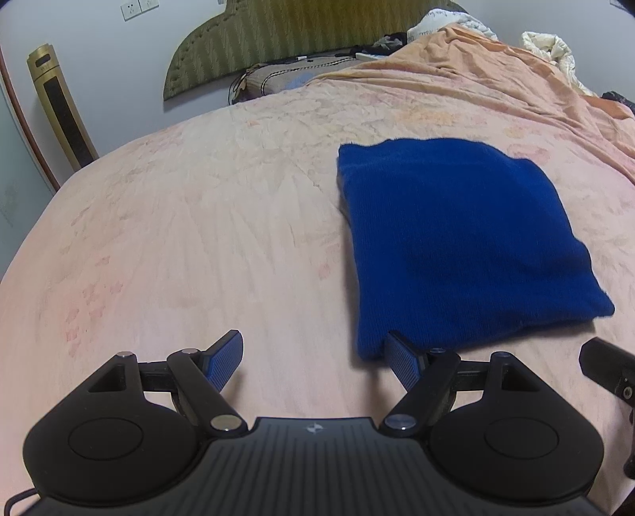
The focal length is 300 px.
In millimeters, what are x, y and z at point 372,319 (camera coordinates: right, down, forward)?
(35, 33, 171)

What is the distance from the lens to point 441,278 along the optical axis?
183 millimetres

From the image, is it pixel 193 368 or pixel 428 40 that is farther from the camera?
pixel 428 40

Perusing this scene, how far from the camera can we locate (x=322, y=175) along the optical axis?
337 mm

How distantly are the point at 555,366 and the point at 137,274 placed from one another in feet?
1.240

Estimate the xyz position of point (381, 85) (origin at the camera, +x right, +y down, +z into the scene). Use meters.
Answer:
(0.144, -0.381, 0.543)

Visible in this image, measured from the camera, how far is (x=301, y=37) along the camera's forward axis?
3.826 feet

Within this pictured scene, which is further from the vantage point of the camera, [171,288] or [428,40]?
[428,40]

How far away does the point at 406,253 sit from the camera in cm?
19.4

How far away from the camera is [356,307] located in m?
0.210

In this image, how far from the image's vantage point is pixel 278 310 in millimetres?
219

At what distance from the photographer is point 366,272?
18.9 cm

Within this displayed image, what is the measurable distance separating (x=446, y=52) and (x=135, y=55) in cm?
127.4

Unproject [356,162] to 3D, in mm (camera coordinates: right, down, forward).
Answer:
(47, -114, 317)

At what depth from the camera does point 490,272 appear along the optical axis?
7.12 inches

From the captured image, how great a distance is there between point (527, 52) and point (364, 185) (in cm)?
75.0

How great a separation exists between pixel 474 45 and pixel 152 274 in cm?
89.8

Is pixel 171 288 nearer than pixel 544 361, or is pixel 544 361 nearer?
pixel 544 361

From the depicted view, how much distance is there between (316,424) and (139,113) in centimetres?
154.3

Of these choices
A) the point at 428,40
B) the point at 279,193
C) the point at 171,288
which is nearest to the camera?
the point at 171,288

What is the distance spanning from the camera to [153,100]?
3.629ft

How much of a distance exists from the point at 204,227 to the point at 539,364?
331mm

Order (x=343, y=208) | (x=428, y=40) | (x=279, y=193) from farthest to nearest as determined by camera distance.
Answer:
1. (x=428, y=40)
2. (x=279, y=193)
3. (x=343, y=208)
